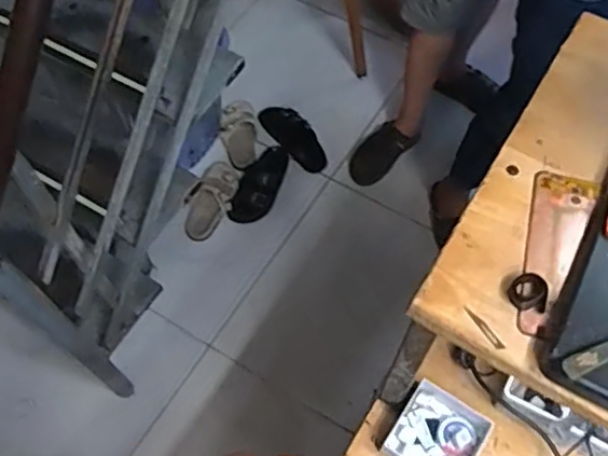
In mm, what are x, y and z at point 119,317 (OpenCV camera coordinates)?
(-381, 185, 1359)

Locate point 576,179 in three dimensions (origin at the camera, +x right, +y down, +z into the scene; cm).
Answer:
(23.2, -4.1, 54.9)

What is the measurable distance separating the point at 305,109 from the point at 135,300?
35.89 inches

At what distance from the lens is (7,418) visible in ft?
4.87

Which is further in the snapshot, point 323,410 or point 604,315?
point 323,410

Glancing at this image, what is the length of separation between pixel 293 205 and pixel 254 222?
0.12 metres

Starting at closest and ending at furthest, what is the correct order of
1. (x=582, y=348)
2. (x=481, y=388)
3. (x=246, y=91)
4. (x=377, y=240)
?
(x=582, y=348)
(x=481, y=388)
(x=377, y=240)
(x=246, y=91)

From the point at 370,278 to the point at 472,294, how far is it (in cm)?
112.5

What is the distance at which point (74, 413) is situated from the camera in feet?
4.92

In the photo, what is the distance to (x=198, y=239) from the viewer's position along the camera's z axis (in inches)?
68.65

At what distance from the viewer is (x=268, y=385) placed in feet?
5.05

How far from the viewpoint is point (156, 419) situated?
4.864 feet

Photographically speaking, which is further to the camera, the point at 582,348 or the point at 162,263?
the point at 162,263

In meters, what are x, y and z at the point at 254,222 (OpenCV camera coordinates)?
(-0.131, -0.015, 1.767)

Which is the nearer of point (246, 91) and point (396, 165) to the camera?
point (396, 165)

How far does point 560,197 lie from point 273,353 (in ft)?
3.69

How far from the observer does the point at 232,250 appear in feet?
5.71

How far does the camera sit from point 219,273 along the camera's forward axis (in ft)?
5.59

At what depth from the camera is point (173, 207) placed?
1.36m

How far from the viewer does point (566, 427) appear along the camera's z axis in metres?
0.76

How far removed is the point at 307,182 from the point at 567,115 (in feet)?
4.11

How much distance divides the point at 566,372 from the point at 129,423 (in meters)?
1.24

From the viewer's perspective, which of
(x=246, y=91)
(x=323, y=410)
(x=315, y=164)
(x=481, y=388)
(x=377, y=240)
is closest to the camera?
(x=481, y=388)
